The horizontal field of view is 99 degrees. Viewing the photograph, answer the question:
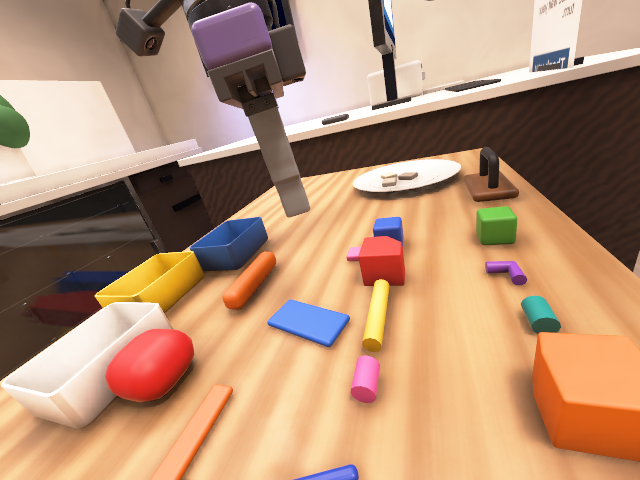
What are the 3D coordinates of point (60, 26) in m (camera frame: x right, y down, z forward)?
(-1.960, -1.613, 2.076)

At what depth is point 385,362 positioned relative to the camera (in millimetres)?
243

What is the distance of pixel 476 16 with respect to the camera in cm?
174.1

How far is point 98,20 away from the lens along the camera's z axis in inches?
91.79

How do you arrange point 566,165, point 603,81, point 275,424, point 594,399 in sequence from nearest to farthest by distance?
point 594,399, point 275,424, point 603,81, point 566,165

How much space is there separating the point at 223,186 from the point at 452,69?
5.756 ft

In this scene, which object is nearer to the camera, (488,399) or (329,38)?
(488,399)

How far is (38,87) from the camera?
5.125 feet

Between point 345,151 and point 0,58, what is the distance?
2395 millimetres

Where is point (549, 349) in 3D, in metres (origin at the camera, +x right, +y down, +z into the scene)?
(0.144, 0.069, 0.172)

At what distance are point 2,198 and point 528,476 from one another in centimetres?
154.1

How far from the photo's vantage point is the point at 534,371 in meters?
0.192

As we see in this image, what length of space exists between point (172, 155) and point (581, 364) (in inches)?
75.51

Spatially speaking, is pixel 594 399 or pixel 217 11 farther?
pixel 217 11

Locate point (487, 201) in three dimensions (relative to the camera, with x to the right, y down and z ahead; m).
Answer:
(0.296, -0.068, 0.486)

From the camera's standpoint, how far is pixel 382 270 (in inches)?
12.93

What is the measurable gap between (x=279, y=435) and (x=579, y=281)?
0.316 m

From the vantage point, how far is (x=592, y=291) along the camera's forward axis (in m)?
0.260

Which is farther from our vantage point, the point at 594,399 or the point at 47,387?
the point at 47,387

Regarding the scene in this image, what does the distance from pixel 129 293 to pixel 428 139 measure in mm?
989

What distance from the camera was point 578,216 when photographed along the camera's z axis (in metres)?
0.962

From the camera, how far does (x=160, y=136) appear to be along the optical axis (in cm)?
281.3

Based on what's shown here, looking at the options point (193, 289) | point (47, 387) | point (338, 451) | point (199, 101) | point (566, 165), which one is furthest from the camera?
point (199, 101)
